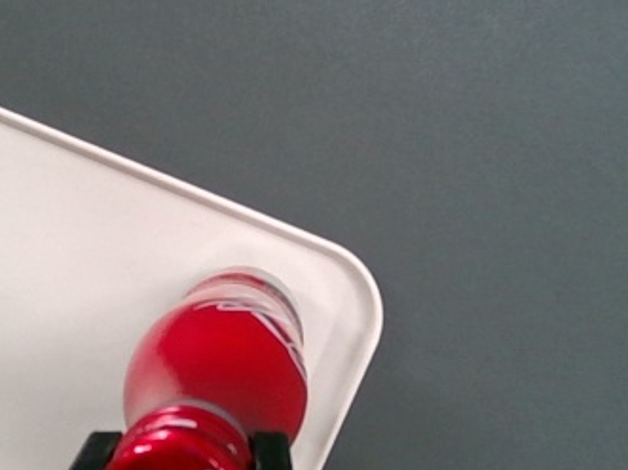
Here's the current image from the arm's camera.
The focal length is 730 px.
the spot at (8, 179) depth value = 30 cm
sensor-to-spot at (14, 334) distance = 31 cm
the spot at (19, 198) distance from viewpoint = 31 cm
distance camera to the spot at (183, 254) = 32 cm
